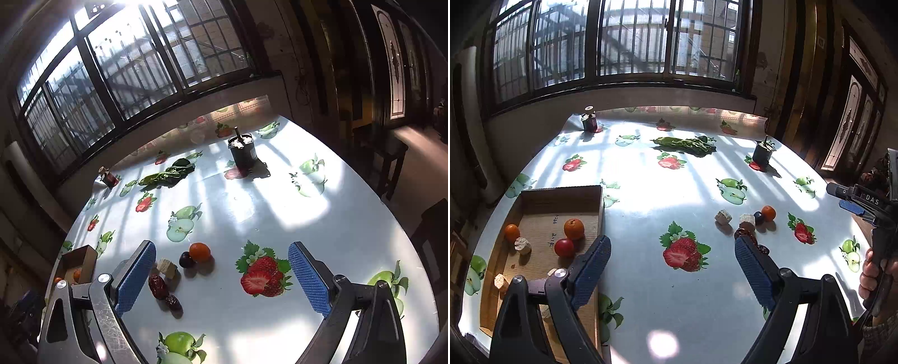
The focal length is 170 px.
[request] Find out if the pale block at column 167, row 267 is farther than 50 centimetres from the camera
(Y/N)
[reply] N
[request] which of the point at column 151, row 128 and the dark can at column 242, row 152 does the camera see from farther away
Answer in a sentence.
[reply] That's the point at column 151, row 128.
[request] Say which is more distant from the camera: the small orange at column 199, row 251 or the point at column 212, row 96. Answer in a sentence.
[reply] It would be the point at column 212, row 96.
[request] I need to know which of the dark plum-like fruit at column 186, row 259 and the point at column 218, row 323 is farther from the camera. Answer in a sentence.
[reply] I'd go with the dark plum-like fruit at column 186, row 259.
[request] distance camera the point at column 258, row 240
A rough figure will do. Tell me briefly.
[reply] Maybe 25 centimetres.
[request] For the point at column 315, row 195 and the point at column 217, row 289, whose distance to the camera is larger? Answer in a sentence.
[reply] I'd go with the point at column 315, row 195.
